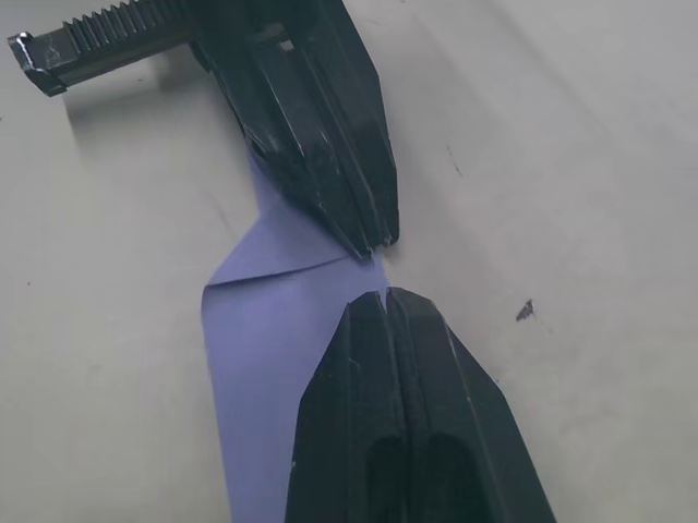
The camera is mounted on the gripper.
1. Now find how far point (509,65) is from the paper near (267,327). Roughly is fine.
Straight line: 123 millimetres.
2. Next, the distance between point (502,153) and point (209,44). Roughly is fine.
88 millimetres
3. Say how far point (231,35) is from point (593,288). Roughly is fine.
About 114 millimetres.
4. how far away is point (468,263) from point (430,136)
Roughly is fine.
Roughly 42 millimetres in a straight line.
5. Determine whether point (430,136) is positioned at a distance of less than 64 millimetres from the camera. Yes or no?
No.
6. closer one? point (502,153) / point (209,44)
The nearer one is point (209,44).
